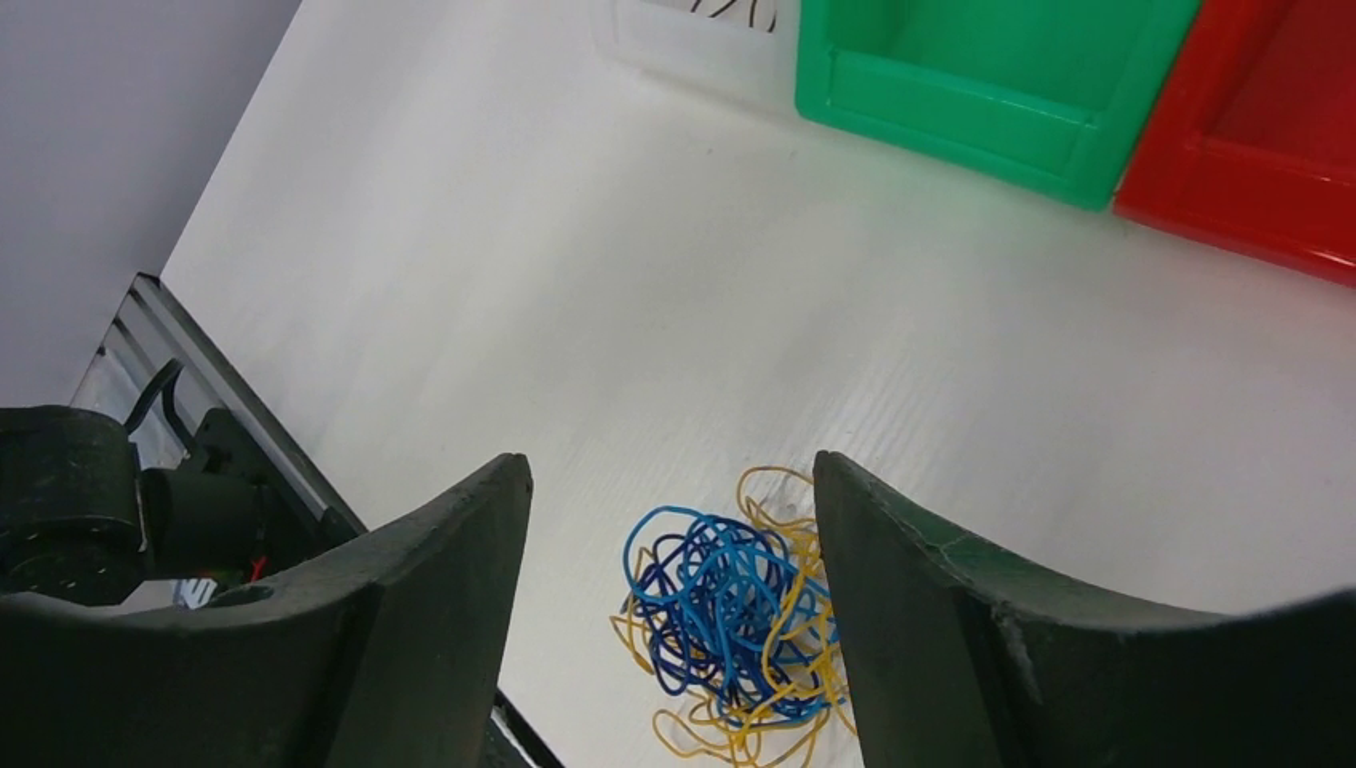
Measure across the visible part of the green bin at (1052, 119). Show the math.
True size ≈ 12.0 cm
Edges: (797, 104), (1152, 104)
Size in pixels = 1152 - 797 = 355 px
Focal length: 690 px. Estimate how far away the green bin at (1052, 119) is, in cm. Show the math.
Distance = focal length · true size / size in pixels = 690 · 12.0 / 355 = 23.3 cm
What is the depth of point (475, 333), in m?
0.380
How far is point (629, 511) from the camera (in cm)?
31.0
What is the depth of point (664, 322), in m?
0.322
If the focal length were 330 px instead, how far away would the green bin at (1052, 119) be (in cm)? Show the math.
Distance = focal length · true size / size in pixels = 330 · 12.0 / 355 = 11.2 cm
